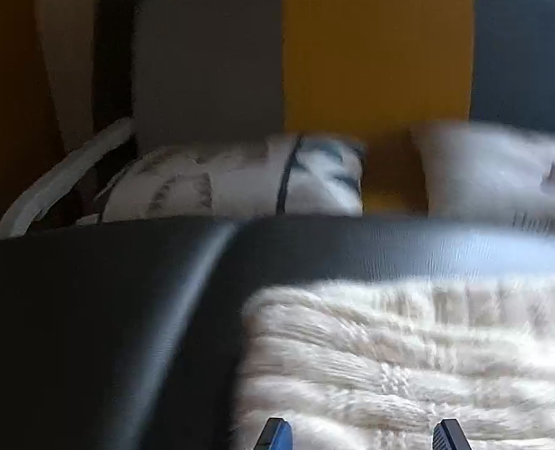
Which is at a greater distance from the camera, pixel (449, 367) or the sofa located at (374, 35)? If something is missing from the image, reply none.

the sofa located at (374, 35)

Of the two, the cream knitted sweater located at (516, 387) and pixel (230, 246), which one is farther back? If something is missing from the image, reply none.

pixel (230, 246)

